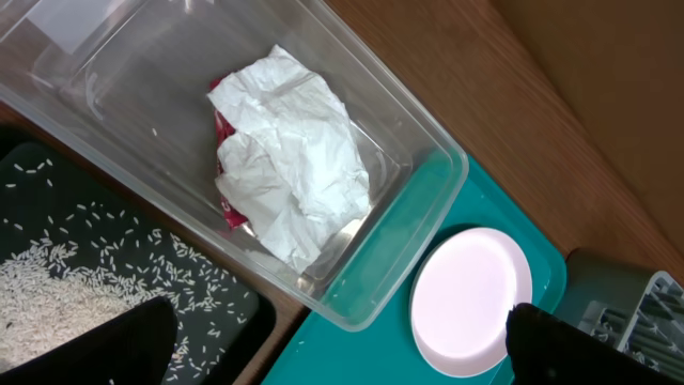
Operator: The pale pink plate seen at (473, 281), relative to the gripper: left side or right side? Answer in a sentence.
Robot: For alignment with the pale pink plate, the direction of travel is right.
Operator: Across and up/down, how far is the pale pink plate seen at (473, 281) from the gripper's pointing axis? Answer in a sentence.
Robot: The in-plane displacement from the gripper axis to the pale pink plate seen at (473, 281) amounts to 16.7 centimetres right and 22.5 centimetres down.
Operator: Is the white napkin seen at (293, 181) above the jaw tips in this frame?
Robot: Yes.
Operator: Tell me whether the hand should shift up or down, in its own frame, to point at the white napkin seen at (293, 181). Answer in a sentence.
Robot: In the gripper's frame, the vertical direction toward the white napkin seen at (293, 181) is down.
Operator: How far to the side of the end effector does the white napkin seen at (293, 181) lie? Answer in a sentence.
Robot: The side offset from the fingertips to the white napkin works out to 4.4 centimetres left.
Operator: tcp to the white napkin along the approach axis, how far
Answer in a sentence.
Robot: In the gripper's forward direction, the gap from the tips to the white napkin measures 20.7 centimetres.
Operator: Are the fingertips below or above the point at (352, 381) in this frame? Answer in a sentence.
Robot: The fingertips appear above the point at (352, 381) in the frame.
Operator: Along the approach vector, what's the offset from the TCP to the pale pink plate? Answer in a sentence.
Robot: The pale pink plate lies ahead of the gripper tips, along the gripper axis, by 28.0 centimetres.
